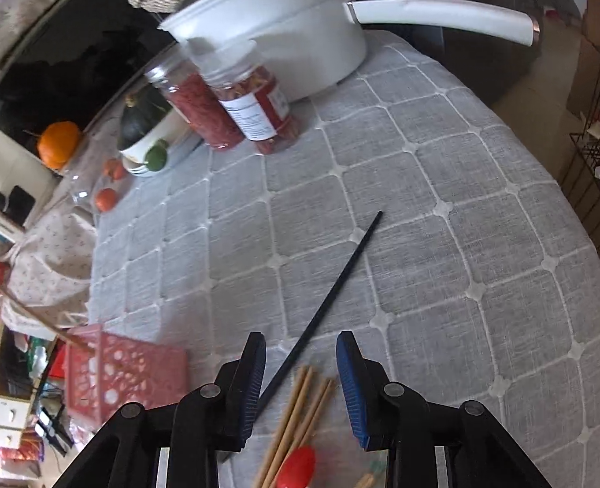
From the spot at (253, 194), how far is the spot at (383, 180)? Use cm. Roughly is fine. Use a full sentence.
The actual distance between the spot at (253, 194) and the spot at (383, 180) is close to 13 centimetres.
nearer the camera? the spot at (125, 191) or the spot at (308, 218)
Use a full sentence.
Of the spot at (125, 191) and the spot at (308, 218), the lower depth value goes to the spot at (308, 218).
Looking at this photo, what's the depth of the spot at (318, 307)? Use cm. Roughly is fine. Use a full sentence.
The distance from the camera to the spot at (318, 307) comes out to 20 centimetres.
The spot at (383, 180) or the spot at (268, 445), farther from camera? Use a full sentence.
Depth comparison of the spot at (383, 180) and the spot at (268, 445): the farther is the spot at (383, 180).
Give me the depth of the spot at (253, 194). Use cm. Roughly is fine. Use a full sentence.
From the viewpoint of this photo, the spot at (253, 194) is 27 centimetres away.
